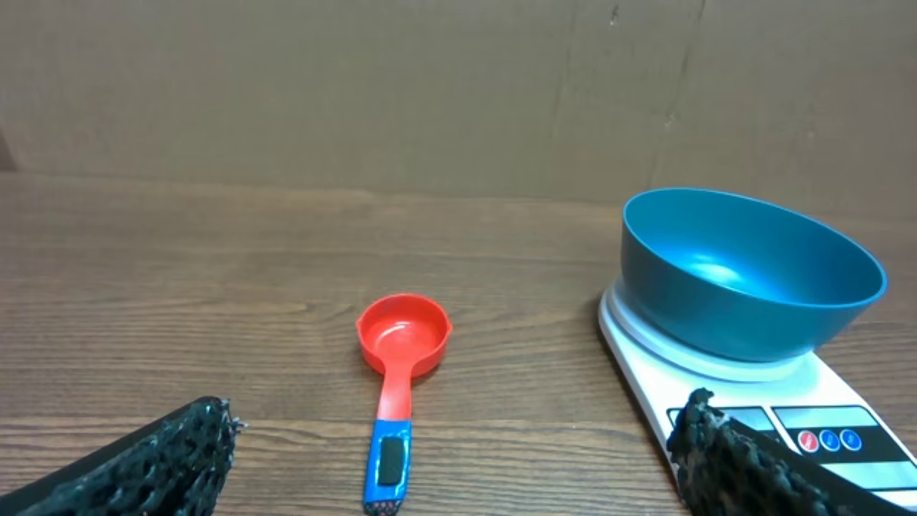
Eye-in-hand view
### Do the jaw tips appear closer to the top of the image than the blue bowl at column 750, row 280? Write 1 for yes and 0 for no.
0

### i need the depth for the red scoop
~14.1 in

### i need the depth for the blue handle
~10.2 in

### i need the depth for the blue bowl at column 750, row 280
~15.3 in

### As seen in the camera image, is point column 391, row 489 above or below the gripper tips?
Below

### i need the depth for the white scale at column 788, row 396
~12.1 in

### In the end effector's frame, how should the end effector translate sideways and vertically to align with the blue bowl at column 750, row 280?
Right by 9.6 in; down by 4.5 in

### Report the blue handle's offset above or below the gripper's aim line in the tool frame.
Down by 5.4 in

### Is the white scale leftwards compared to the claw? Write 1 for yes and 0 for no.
0

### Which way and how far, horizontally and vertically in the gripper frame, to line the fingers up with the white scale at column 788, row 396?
Right by 8.7 in; down by 5.7 in

